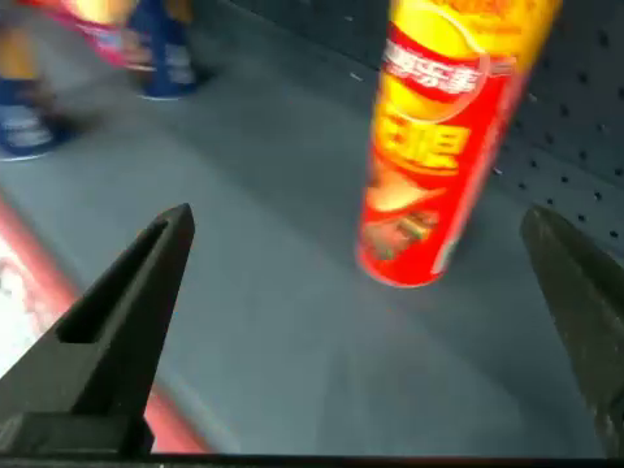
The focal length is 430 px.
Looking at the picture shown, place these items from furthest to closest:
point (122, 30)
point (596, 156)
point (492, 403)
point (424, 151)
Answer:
point (122, 30), point (596, 156), point (492, 403), point (424, 151)

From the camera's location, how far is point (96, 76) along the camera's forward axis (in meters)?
0.47

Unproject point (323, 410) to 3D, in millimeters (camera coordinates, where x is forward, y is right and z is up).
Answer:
(243, 7, -100)

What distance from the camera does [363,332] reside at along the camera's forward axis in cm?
27.6

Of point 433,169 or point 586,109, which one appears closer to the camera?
point 433,169

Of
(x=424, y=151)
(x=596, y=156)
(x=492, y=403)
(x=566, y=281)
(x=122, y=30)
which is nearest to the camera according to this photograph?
(x=566, y=281)

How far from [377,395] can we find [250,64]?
1.273ft

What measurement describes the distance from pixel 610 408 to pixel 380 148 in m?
0.16

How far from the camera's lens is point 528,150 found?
331mm

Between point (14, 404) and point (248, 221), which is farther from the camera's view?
point (248, 221)

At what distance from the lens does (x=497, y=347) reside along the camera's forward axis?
27.1 cm

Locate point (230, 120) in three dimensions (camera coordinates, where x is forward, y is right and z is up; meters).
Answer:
(0.420, -0.078, 0.110)

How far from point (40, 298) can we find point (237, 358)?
0.487 feet

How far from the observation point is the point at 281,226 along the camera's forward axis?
0.33 metres

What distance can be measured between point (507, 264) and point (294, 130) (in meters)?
0.23

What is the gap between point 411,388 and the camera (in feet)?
0.83

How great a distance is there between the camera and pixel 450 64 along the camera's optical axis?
15.9 cm

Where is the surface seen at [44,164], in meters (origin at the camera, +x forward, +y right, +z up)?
(0.370, -0.226, 0.059)

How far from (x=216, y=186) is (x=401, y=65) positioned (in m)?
0.22

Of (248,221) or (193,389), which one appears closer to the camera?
(193,389)

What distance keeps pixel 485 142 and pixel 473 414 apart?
0.511ft

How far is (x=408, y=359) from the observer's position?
265 mm

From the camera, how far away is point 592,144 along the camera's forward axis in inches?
11.72
